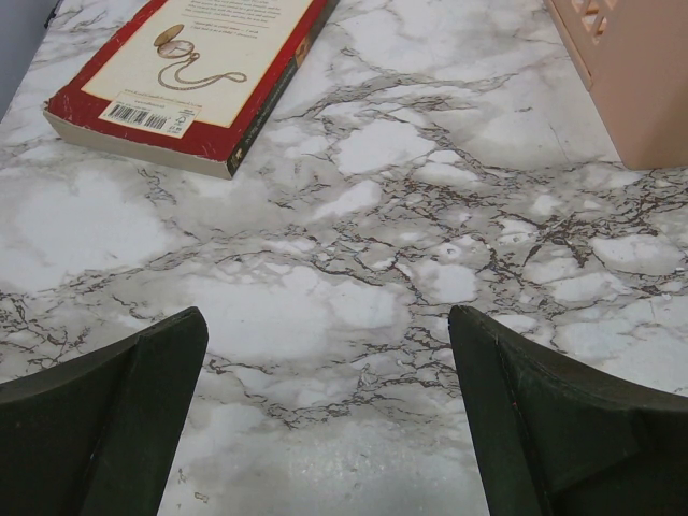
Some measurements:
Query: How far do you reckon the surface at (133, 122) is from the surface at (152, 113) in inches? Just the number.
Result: 0.5
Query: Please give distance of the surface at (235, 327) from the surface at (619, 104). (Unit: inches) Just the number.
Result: 9.3
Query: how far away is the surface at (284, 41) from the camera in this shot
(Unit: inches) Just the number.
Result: 11.4
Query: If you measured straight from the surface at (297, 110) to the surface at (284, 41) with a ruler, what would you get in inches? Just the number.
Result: 2.2
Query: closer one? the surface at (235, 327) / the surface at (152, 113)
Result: surface at (235, 327)
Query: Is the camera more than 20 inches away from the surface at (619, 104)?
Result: no
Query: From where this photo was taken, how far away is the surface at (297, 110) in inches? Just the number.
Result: 10.8
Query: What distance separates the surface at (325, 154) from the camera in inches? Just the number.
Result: 10.0
